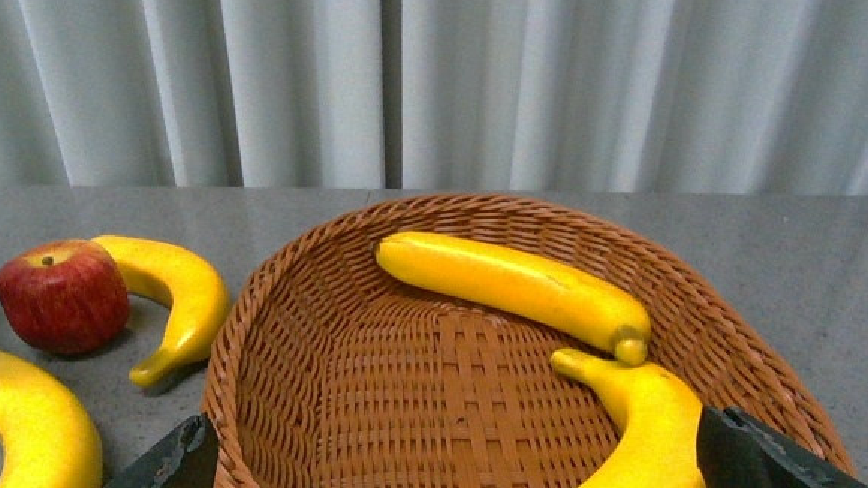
The lateral shift required before the jaws line up with the longer banana @ (11, 433) is 0.182 m left.
The lateral offset of the red apple @ (62, 295) from the gripper fingertips is 0.203 m left.
The camera sees the longer banana @ (11, 433) at a depth of 0.269 m.
